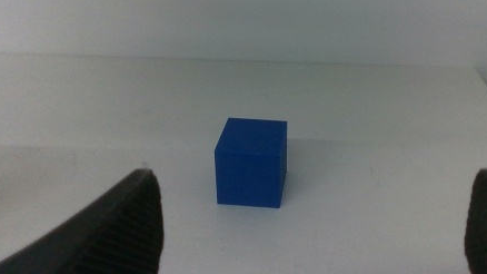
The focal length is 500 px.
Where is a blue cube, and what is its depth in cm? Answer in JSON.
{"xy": [250, 164], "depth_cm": 37.7}
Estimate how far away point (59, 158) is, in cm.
45.5
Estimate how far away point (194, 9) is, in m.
0.638
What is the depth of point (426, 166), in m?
0.453
